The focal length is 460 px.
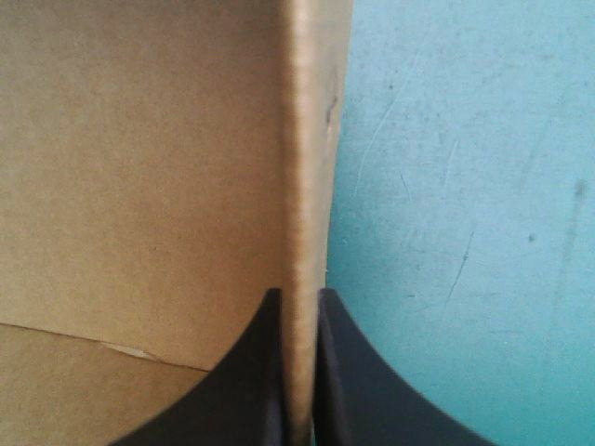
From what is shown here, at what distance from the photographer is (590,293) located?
0.837ft

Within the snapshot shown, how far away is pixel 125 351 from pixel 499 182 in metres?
0.22

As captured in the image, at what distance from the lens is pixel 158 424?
0.06m

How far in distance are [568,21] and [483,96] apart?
61 mm

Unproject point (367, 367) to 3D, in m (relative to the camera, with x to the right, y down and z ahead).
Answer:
(0.013, 0.030, 0.082)

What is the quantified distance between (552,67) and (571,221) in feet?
0.28

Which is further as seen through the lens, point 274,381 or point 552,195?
point 552,195

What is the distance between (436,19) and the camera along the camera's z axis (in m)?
0.26

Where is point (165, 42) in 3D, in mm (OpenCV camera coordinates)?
(-50, -61, 176)

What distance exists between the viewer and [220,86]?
17.8cm

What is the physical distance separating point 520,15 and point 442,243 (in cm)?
13.5

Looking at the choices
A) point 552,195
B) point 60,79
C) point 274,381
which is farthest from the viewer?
point 552,195

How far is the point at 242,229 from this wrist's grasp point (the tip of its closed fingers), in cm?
7.8

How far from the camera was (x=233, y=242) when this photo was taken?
19.6 cm

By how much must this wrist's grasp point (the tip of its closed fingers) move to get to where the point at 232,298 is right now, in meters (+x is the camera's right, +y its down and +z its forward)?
(-0.029, 0.011, 0.081)

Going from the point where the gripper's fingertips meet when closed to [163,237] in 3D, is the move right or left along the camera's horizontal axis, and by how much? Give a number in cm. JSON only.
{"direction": "left", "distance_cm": 6.0}

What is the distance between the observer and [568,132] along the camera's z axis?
25.6cm

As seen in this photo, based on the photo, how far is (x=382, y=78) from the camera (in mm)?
265

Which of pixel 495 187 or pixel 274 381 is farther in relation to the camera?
pixel 495 187

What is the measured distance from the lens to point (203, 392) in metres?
0.07

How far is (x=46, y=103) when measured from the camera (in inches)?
7.56

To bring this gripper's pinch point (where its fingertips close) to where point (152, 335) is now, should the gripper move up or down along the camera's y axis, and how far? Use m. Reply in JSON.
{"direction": "down", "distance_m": 0.031}

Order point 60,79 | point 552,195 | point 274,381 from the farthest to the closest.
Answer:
point 552,195 > point 60,79 > point 274,381

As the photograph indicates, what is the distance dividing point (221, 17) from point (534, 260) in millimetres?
208

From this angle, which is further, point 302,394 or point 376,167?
point 376,167

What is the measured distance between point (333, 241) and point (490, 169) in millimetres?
97

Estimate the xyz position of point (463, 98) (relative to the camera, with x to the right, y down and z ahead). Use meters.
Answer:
(0.094, -0.058, 0.261)
